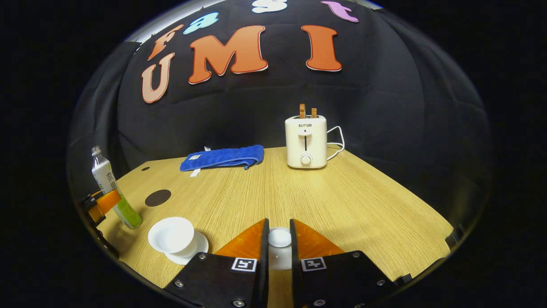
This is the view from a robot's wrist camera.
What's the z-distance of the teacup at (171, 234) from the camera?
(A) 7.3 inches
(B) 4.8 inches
B

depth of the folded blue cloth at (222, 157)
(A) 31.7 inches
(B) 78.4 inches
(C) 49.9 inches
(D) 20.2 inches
D

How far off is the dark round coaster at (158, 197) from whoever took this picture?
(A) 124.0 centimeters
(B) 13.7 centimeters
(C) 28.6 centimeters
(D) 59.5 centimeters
C

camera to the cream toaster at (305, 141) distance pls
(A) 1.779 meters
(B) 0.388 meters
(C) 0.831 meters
B

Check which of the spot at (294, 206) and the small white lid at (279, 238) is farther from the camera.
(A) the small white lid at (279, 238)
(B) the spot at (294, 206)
B

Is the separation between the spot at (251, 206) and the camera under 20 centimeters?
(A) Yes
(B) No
B

